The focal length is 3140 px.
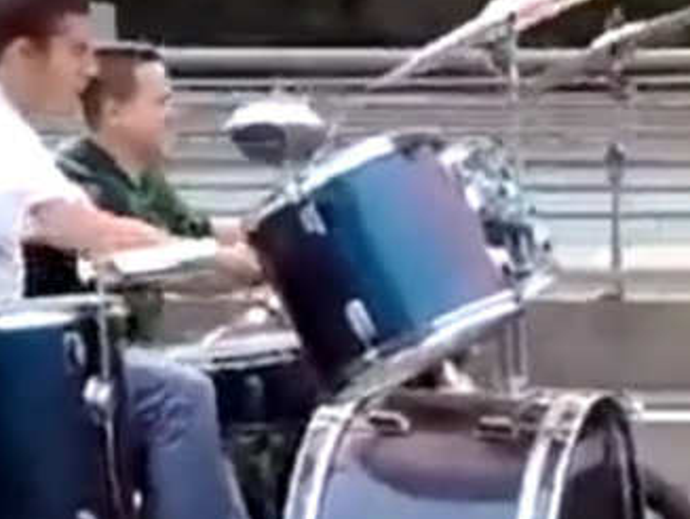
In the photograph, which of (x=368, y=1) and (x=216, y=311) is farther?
(x=368, y=1)

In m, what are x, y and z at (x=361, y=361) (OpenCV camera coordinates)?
(0.03, 0.18, 5.56)

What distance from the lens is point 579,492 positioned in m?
5.63

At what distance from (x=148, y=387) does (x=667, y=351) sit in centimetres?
746

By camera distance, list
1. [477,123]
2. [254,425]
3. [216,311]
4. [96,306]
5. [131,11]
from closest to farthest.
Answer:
1. [96,306]
2. [254,425]
3. [216,311]
4. [477,123]
5. [131,11]

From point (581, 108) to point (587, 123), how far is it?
65 centimetres

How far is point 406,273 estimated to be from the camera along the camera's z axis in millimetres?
5550

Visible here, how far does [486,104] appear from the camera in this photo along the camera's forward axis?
47.0ft

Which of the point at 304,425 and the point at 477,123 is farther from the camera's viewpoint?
the point at 477,123

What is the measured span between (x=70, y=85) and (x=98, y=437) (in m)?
0.85

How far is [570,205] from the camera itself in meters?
14.3

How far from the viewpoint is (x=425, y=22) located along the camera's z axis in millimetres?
44807

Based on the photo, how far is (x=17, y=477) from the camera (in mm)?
5408

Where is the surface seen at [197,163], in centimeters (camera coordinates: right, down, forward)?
(-74, -48, 1565)

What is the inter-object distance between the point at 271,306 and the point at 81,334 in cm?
127

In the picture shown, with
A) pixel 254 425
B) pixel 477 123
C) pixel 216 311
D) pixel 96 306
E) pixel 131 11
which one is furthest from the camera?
pixel 131 11

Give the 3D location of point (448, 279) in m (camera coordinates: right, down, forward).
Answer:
(0.18, 0.04, 5.62)

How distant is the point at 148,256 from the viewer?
18.1 feet

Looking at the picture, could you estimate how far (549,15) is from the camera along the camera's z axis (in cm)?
648

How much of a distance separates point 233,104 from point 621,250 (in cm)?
182

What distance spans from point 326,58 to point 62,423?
9.00 metres

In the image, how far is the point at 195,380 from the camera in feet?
19.1

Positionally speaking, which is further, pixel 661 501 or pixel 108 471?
pixel 661 501
